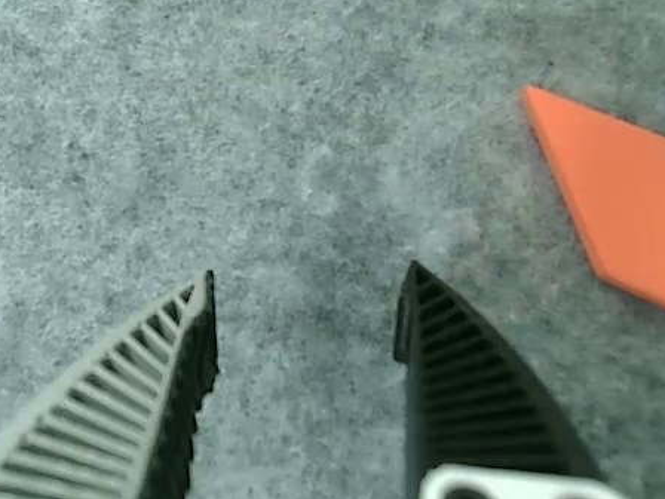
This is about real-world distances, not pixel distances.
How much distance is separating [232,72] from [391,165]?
5.0 centimetres

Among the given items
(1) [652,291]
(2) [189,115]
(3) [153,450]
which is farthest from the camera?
(2) [189,115]

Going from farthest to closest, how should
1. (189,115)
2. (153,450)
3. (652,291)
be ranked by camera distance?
(189,115), (652,291), (153,450)

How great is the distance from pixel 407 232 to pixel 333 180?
2.3 cm

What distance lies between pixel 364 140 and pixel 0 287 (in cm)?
10.4

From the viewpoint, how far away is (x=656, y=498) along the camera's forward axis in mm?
156

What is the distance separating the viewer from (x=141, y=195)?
0.174m

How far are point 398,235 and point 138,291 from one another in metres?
0.068

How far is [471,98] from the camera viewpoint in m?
0.172

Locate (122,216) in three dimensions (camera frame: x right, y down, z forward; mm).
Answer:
(-56, -9, 174)

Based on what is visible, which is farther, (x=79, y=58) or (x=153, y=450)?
(x=79, y=58)

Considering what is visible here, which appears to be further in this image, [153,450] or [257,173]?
[257,173]

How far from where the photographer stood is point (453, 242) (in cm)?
16.7

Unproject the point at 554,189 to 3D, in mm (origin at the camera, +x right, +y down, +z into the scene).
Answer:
(54, -15, 168)

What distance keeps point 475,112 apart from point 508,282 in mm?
44

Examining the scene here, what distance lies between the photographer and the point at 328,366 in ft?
0.540

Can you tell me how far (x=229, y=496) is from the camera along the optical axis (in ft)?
0.530

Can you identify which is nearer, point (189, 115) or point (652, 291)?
point (652, 291)

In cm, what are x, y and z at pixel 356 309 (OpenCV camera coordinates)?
(0.6, 1.5, 16.6)

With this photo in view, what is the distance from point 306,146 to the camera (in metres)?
0.173

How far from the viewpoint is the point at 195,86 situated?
6.99 inches

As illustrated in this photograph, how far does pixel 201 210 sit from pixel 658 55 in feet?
0.398

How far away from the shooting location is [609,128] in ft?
0.528
